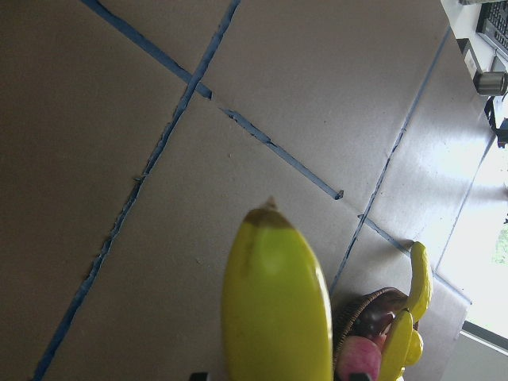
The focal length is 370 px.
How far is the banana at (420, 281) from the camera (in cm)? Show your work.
Real size: about 4.0 cm
Opposite edges: (411, 281), (431, 283)
Size in pixels = sqrt((431 - 411)^2 + (283 - 281)^2) = 20 px
Distance = focal length * real size / size in pixels = 370 * 4.0 / 20 = 74.0 cm
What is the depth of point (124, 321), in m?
0.376
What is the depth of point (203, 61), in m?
0.370
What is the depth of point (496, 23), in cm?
102.1
